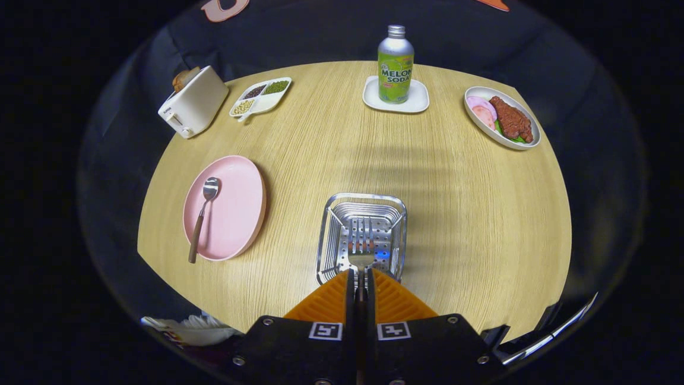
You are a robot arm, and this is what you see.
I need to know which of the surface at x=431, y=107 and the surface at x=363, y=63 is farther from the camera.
the surface at x=363, y=63
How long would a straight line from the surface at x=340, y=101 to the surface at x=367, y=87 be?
7.7cm
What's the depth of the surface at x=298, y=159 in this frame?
33.6cm
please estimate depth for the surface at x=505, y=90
34.5cm
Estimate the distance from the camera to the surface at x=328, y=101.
39.3cm
